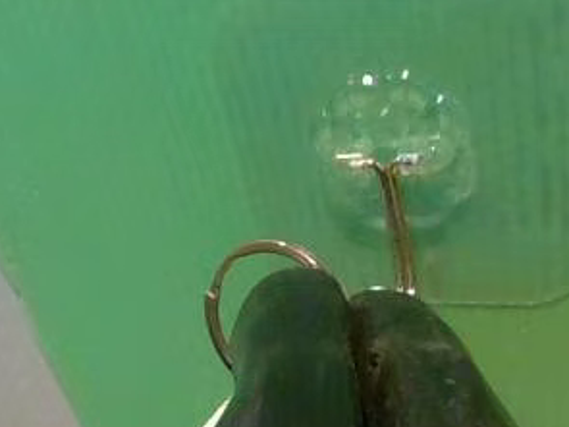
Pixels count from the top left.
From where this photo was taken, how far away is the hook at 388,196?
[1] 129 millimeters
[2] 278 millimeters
1
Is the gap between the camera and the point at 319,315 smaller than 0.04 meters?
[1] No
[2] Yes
1
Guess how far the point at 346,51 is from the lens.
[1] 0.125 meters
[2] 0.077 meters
1
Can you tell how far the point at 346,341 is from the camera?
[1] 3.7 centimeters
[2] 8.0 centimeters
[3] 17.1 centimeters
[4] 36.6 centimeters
2
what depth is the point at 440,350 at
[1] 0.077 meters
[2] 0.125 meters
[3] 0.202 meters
1
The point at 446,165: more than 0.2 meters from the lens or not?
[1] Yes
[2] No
2
